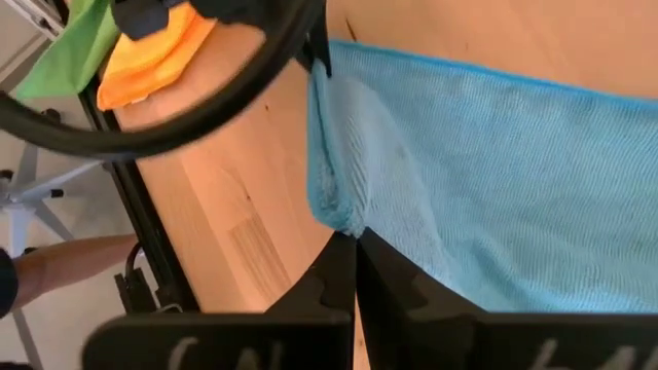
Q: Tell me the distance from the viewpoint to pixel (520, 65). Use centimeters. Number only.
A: 22.0
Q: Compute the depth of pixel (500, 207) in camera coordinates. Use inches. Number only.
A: 8.7
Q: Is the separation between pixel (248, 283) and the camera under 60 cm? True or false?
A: true
